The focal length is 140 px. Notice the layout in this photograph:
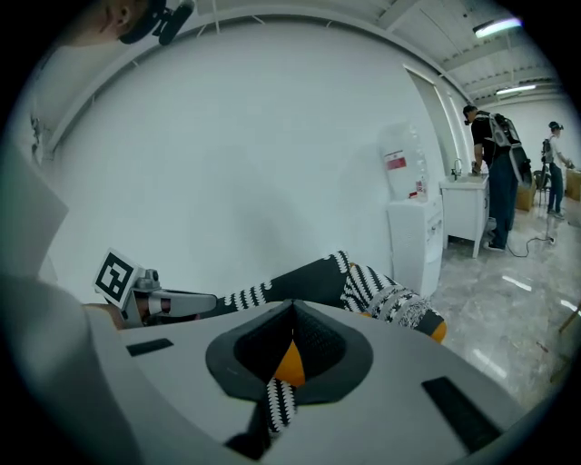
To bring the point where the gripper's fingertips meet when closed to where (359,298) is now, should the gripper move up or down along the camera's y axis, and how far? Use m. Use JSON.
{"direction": "down", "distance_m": 0.318}

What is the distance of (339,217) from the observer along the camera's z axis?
82.8 centimetres

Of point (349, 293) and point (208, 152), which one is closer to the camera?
point (208, 152)

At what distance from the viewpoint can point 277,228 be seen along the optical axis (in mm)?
768

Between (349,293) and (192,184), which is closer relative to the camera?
(192,184)

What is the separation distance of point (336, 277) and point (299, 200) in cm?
51.4

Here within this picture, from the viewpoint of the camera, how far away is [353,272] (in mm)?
771

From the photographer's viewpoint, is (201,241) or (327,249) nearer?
(201,241)

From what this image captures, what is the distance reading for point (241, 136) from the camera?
2.128 feet

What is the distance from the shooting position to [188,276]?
71.2cm

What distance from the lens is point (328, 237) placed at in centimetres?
83.4

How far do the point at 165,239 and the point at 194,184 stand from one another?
37.7 cm

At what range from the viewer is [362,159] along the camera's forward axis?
795 millimetres

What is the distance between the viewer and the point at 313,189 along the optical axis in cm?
77.0

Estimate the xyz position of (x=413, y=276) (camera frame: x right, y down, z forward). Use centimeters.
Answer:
(88.1, 32.6, 78.0)

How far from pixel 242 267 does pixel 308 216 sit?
1.593 feet

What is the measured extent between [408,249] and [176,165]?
1.565 metres

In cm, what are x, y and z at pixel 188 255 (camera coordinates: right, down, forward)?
(-61.5, 14.2, 69.5)

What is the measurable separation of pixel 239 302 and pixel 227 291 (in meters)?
0.108

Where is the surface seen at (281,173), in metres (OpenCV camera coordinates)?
(-0.057, -0.325, 0.723)

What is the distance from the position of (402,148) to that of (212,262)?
4.317 feet

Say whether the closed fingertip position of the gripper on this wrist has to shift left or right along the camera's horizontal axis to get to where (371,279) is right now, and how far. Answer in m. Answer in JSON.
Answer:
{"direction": "right", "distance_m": 0.424}

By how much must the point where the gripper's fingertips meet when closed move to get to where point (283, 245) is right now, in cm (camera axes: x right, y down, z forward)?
(-4.2, 2.8, 68.5)

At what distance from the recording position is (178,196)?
63.7 centimetres

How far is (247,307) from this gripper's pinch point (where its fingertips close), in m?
0.779
